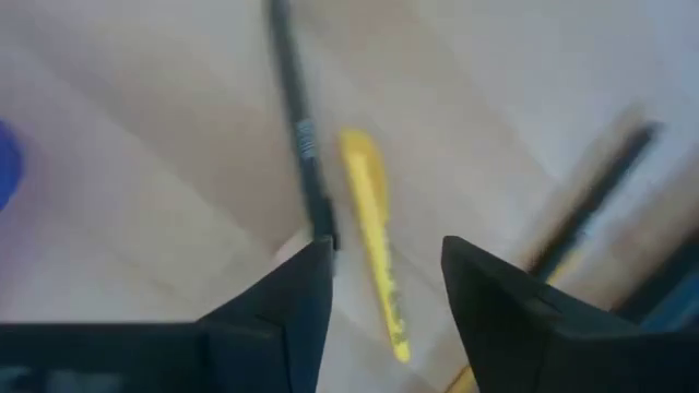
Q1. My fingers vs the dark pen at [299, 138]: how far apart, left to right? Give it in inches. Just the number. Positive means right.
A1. -1.4

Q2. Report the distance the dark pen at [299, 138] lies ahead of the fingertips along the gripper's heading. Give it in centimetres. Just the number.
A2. 7.7

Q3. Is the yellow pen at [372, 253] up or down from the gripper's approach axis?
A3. down

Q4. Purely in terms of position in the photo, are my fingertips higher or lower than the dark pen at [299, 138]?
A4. lower

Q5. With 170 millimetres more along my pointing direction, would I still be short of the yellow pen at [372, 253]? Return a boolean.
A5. false

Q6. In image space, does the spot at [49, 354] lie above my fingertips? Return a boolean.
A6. false

